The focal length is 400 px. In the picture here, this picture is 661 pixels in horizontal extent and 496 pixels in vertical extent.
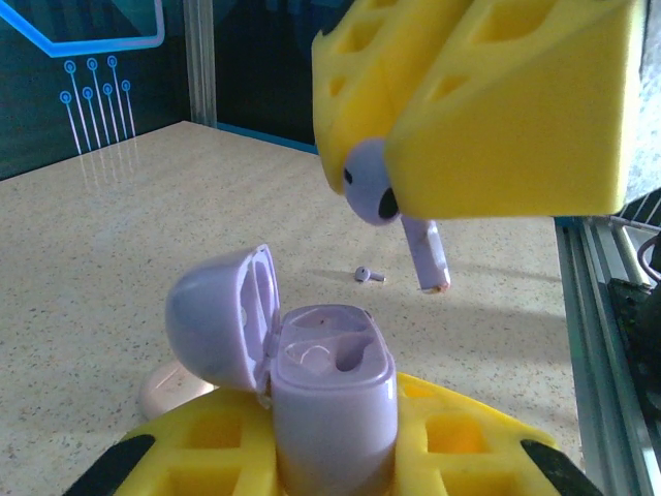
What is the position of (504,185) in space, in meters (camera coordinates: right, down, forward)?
(0.027, -0.010, 0.063)

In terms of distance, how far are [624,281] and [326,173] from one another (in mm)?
529

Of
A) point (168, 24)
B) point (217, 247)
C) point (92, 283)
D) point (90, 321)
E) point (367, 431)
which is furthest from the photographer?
point (168, 24)

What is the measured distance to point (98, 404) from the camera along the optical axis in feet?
0.918

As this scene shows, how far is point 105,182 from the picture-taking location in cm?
55.4

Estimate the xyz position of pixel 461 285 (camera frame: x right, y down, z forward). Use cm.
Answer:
(14.4, 4.2, 44.3)

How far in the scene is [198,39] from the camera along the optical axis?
2.462 feet

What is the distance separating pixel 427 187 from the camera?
0.064m

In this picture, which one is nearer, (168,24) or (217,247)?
(217,247)

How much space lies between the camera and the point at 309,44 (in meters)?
0.703

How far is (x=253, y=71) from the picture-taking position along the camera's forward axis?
76.7 cm

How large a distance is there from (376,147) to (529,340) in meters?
0.378

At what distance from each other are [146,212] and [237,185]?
0.137 metres

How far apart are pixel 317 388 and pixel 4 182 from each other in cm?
64.4

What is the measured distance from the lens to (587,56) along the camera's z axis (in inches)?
2.05

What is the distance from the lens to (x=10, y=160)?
1.755 ft

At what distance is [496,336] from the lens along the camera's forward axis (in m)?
0.382

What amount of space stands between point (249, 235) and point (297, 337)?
0.423 meters

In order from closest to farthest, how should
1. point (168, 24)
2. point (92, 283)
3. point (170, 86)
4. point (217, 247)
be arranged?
point (92, 283), point (217, 247), point (168, 24), point (170, 86)

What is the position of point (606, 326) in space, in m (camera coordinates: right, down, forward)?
(0.289, 0.082, 0.416)

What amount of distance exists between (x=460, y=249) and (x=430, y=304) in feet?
0.418

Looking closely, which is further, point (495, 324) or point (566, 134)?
point (495, 324)

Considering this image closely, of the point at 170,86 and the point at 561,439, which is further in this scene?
the point at 170,86
